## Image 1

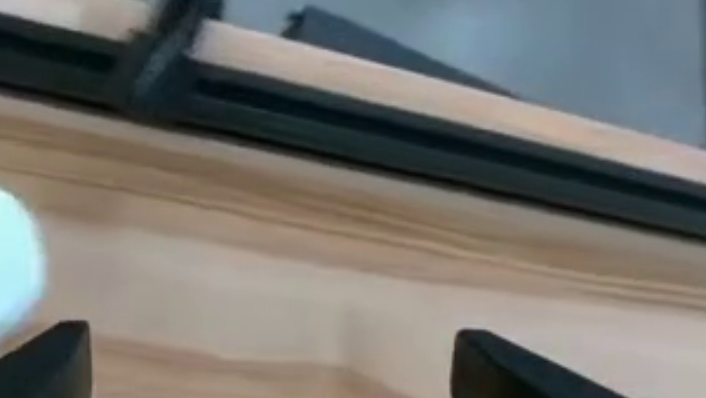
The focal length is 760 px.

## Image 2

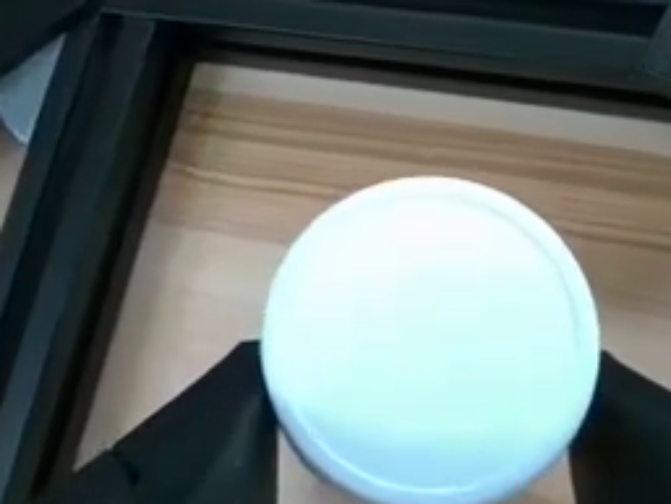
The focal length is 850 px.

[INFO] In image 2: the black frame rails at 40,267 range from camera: 17.0 cm
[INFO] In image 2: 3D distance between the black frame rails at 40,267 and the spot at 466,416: 10.8 cm
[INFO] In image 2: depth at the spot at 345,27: 16.6 cm
